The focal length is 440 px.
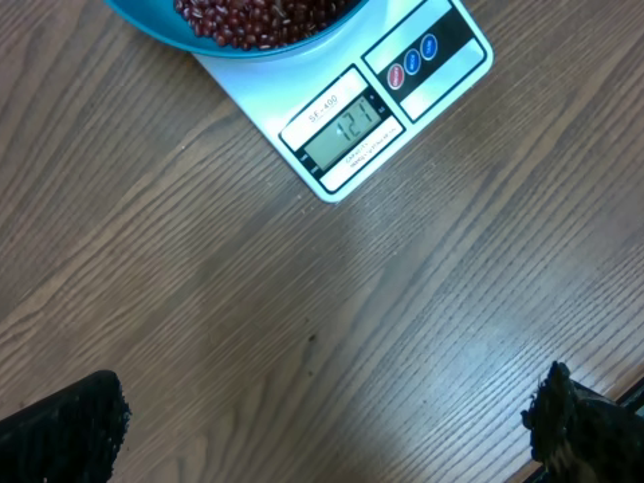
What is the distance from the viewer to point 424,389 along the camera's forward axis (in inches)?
12.91

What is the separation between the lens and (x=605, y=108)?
30.3 cm

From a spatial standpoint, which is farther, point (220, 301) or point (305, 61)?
point (220, 301)

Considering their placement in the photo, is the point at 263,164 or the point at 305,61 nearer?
the point at 305,61

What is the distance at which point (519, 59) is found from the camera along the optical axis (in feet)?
0.98

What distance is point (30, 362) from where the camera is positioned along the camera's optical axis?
1.067 ft

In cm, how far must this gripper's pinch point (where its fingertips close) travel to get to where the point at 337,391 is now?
24.6

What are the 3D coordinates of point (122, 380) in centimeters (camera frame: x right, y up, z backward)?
(-14.7, -10.3, -32.7)

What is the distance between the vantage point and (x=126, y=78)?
0.989 feet

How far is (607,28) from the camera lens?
29.7cm

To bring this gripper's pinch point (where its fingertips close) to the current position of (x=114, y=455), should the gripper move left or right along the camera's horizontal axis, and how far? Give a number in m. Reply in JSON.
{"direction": "left", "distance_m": 0.047}

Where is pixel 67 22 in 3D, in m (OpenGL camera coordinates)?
(-0.171, 0.148, -0.297)

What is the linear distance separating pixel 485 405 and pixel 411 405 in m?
0.06

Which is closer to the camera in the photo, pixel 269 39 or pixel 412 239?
pixel 269 39

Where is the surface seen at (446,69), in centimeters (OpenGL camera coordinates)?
(8.2, 11.4, -28.4)

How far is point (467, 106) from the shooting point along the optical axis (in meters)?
0.30

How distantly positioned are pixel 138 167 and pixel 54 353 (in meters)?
0.15

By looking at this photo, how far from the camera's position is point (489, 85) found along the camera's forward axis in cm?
30.1

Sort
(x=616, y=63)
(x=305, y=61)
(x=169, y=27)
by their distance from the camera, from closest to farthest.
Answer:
1. (x=169, y=27)
2. (x=305, y=61)
3. (x=616, y=63)

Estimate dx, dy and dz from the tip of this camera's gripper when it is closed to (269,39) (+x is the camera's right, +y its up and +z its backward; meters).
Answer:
(-0.032, 0.148, -0.152)

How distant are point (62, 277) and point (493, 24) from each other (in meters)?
0.35

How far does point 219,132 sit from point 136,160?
0.06 m

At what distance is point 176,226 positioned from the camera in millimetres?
313

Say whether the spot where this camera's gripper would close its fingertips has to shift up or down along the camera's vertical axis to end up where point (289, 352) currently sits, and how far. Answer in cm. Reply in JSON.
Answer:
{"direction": "down", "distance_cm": 4.8}

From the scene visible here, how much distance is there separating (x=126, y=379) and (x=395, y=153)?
257 mm

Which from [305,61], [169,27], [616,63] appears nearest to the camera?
[169,27]

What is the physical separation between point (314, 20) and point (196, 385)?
26.2 centimetres
